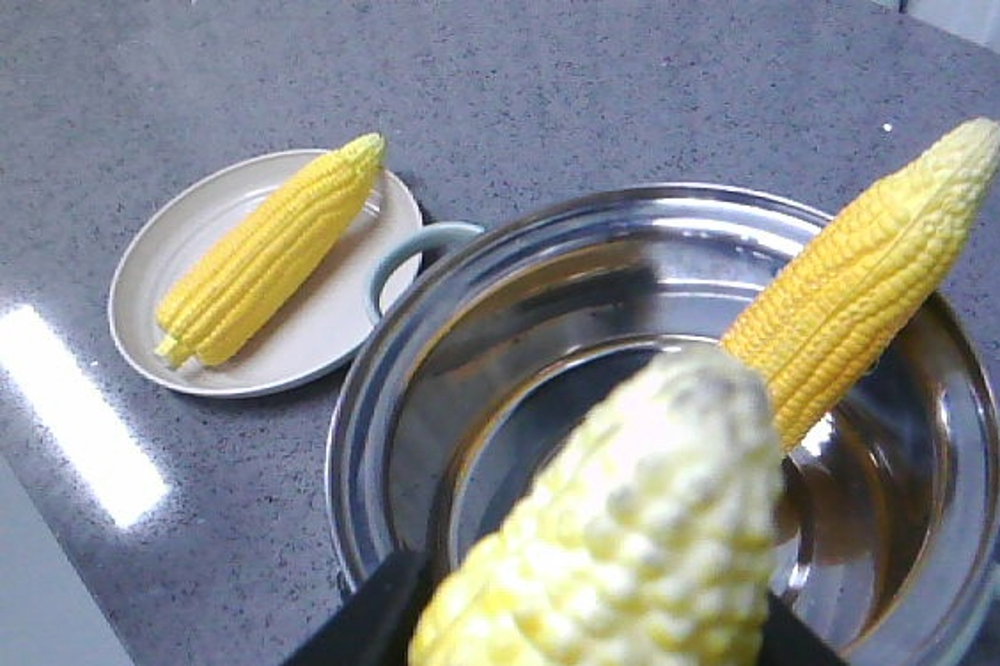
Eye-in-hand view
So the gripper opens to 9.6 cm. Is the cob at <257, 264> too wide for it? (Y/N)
N.

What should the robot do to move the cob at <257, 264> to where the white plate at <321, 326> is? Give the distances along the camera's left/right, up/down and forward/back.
3.1 cm right, then 3.5 cm down, then 2.3 cm forward.

